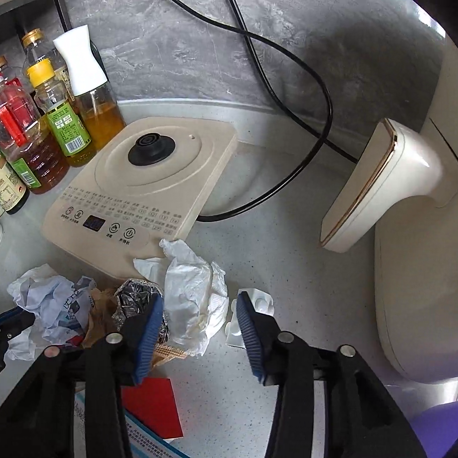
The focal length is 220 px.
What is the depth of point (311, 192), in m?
0.207
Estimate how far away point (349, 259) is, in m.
0.164
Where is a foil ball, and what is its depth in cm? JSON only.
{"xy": [135, 303], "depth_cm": 13.3}
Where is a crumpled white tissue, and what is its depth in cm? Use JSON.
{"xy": [195, 289], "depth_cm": 13.6}
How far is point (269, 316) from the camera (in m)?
0.092
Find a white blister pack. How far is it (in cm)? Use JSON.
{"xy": [261, 301], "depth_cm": 14.0}
